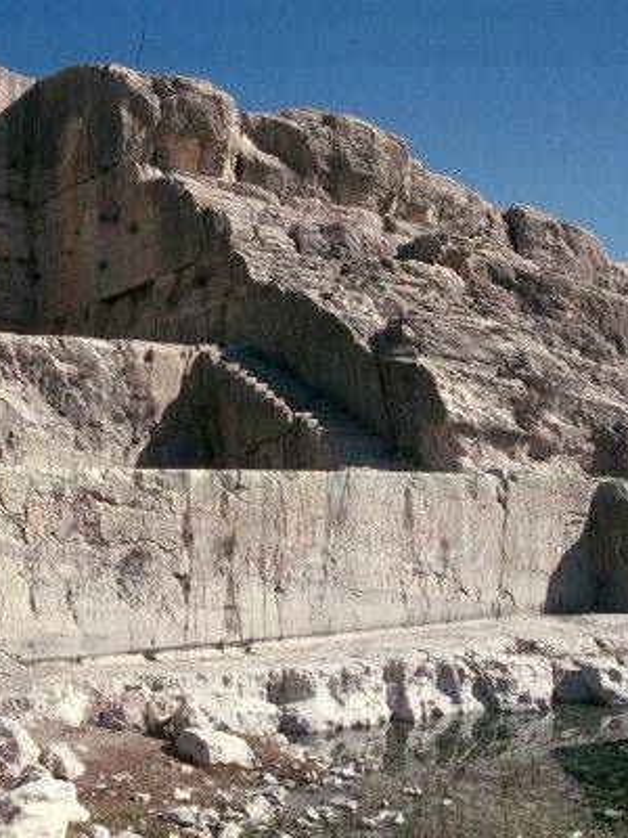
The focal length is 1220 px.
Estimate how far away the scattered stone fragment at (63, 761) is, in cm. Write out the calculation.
Edges: (48, 744), (76, 781)
Physical span: about 25.4 cm
Span in pixels = sqrt((76 - 48)^2 + (781 - 744)^2) = 46 px
Depth = focal length * physical span / span in pixels = 1220 * 25.4 / 46 = 673.7 cm
